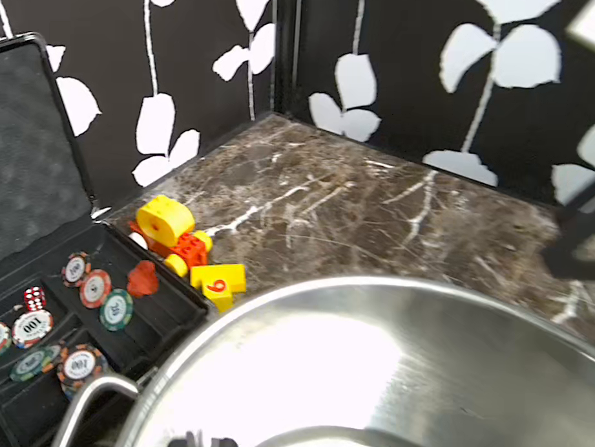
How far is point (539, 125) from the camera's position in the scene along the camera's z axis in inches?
26.43

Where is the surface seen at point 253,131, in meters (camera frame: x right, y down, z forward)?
(-0.082, -0.149, 0.749)

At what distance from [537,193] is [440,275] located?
0.29 m

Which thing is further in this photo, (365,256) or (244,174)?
(244,174)

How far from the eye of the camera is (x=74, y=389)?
341 millimetres

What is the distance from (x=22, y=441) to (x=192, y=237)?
0.25 metres

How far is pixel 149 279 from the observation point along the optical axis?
44.3 cm

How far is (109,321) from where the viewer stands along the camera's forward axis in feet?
1.33

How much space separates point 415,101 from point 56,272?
58.9 cm

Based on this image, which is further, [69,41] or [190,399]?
[69,41]

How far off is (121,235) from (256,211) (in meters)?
0.18

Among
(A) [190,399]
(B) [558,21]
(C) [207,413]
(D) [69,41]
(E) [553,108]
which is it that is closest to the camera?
(A) [190,399]

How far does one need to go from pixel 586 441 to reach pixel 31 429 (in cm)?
37.0

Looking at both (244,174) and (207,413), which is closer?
(207,413)

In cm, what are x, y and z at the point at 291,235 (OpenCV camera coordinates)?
(-1.4, 1.3, 55.0)

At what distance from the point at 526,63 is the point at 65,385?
661 millimetres

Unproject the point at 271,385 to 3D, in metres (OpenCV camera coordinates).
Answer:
(-0.020, 0.102, 0.300)

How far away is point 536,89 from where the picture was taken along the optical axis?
0.65 metres

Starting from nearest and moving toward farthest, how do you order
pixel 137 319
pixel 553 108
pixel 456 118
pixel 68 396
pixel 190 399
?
1. pixel 190 399
2. pixel 68 396
3. pixel 137 319
4. pixel 553 108
5. pixel 456 118

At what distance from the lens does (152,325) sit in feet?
1.32

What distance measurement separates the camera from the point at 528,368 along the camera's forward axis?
26.7 cm

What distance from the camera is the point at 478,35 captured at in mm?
655

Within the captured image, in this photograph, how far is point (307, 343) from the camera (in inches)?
11.39
